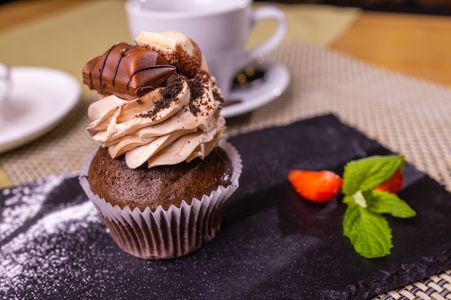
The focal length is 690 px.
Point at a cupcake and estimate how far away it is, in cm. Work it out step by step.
Pixel: (157, 146)
Edges: (146, 34), (168, 256)
Size in the image = √((168 − 146)² + (256 − 34)²) = 223 px
Physical size ≈ 10.3 cm
Distance = focal length × physical size / size in the image = 690 × 10.3 / 223 = 31.9 cm
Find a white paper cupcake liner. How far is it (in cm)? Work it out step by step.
Pixel: (166, 222)
Edges: (109, 229), (223, 208)
Size in the image = √((223 − 109)² + (229 − 208)²) = 116 px
Physical size ≈ 5.5 cm
Distance = focal length × physical size / size in the image = 690 × 5.5 / 116 = 32.7 cm
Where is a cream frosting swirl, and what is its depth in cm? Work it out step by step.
Pixel: (161, 121)
Edges: (91, 136), (220, 110)
Size in the image = √((220 − 91)² + (136 − 110)²) = 132 px
Physical size ≈ 6.0 cm
Distance = focal length × physical size / size in the image = 690 × 6.0 / 132 = 31.4 cm
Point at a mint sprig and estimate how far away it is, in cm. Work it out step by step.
Pixel: (371, 204)
Edges: (369, 257), (373, 156)
Size in the image = √((373 − 369)² + (257 − 156)²) = 101 px
Physical size ≈ 5.0 cm
Distance = focal length × physical size / size in the image = 690 × 5.0 / 101 = 34.2 cm
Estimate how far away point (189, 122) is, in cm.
31.1
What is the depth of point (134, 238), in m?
0.33
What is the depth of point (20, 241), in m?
0.34
